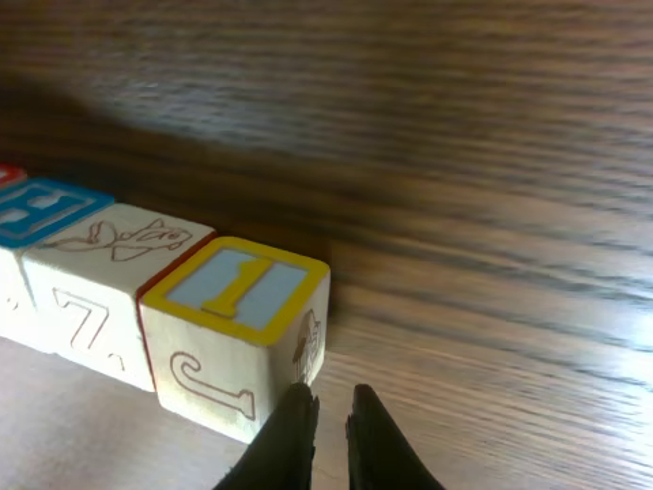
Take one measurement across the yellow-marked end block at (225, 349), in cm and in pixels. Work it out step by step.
True size: about 4.2 cm
Edge pixels: (204, 423), (256, 243)
Apparent size = sqrt((256 - 204)^2 + (423 - 243)^2) = 187 px
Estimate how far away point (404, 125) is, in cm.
8.3
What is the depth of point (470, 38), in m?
0.073
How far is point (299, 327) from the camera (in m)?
0.091
